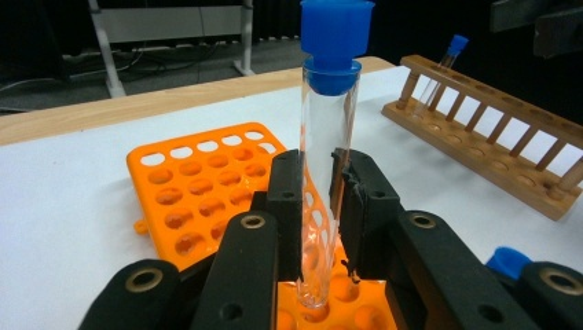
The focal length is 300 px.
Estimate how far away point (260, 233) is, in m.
0.07
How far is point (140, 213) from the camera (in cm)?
25.2
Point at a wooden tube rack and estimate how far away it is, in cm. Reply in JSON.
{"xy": [549, 191], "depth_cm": 31.9}
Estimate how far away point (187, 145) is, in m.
0.25
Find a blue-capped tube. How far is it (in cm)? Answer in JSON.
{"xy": [334, 19], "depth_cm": 5.6}
